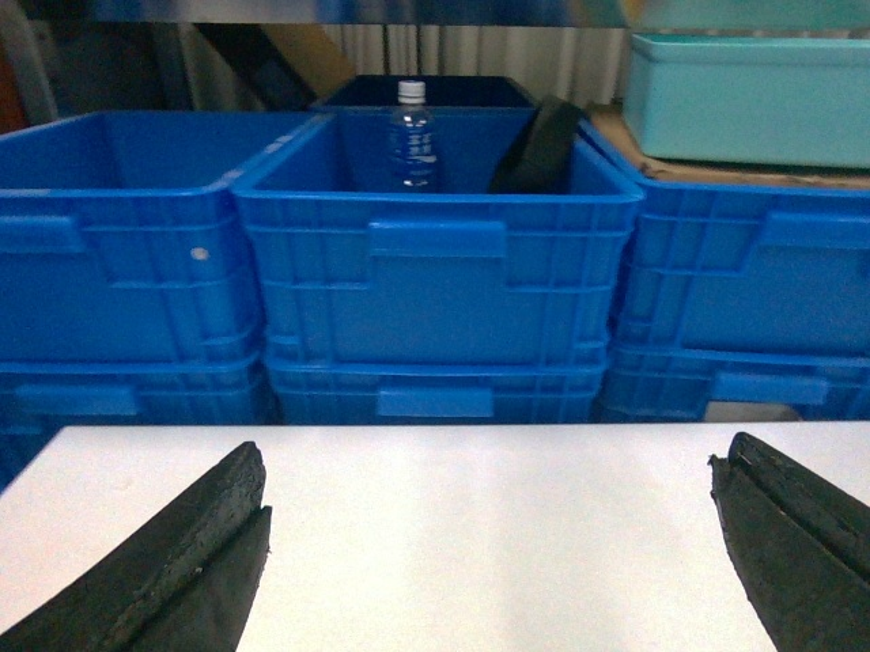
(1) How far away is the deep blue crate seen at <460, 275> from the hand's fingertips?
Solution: Around 349 mm to the deep blue crate seen at <460, 275>.
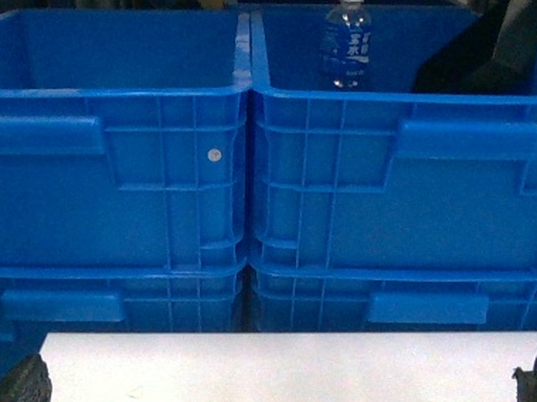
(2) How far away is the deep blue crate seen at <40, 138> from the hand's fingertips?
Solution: Around 358 mm to the deep blue crate seen at <40, 138>.
